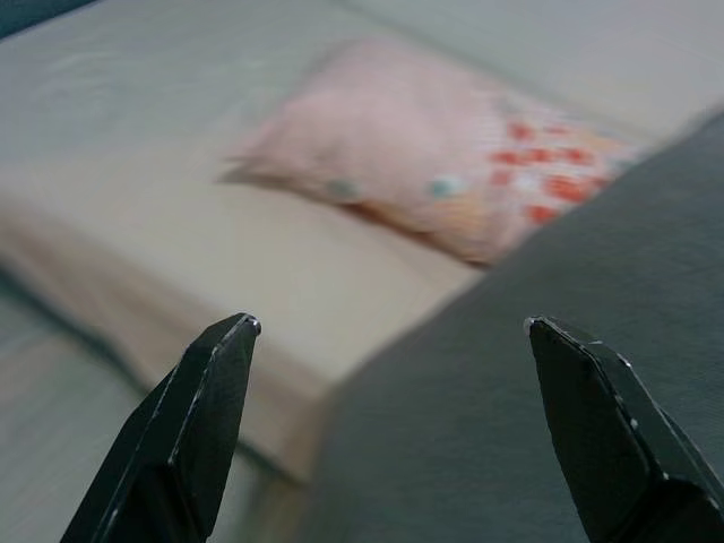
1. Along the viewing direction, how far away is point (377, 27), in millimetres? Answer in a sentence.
Relative to the camera, point (377, 27) sits at a depth of 901 millimetres.
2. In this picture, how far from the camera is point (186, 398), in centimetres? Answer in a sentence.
Measured from the camera, point (186, 398) is 7.5 centimetres away.
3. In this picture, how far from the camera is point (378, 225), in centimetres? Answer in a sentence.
In camera coordinates, point (378, 225) has a depth of 56.0 centimetres.
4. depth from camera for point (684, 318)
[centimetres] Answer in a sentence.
Point (684, 318) has a depth from the camera of 13.5 centimetres.
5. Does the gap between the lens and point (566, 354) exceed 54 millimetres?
yes
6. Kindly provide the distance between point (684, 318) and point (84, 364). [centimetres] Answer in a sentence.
Between point (684, 318) and point (84, 364), the distance is 85.3 centimetres.
